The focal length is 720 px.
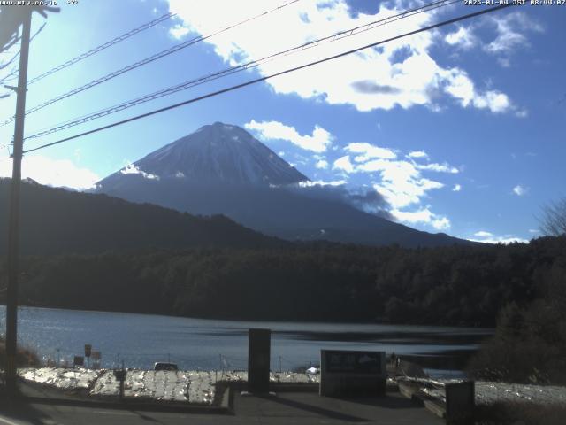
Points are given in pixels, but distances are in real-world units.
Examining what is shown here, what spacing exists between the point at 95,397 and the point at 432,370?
37.8 metres

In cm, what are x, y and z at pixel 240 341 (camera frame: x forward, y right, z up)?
(6719, -399, -1197)

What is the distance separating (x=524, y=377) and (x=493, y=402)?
66.1ft

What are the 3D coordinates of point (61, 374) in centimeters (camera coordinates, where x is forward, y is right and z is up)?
(2048, -628, -460)

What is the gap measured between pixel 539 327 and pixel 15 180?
33516 mm

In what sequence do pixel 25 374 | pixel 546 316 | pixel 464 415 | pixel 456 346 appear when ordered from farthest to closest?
1. pixel 456 346
2. pixel 546 316
3. pixel 25 374
4. pixel 464 415

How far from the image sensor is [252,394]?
59.9ft

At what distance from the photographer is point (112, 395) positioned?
17.4 m

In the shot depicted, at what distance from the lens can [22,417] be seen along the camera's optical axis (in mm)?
14562

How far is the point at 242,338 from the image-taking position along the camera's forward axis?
70312 millimetres

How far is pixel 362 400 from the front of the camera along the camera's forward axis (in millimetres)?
17906

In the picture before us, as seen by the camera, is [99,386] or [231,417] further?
[99,386]

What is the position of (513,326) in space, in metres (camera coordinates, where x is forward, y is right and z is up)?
(48.06, 15.33, -7.56)

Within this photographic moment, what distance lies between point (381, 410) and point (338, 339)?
57.5 meters

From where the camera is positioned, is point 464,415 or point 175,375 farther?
point 175,375

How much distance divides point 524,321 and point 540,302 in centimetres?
378

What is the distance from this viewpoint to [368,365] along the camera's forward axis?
61.3 ft

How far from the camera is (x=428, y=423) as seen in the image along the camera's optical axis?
587 inches

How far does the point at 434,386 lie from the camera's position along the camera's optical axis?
782 inches

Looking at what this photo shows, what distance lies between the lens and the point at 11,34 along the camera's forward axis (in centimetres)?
1988

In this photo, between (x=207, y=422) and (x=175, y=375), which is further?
(x=175, y=375)

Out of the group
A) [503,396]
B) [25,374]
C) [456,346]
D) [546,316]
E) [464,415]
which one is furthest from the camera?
[456,346]

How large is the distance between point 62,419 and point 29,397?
3.12m
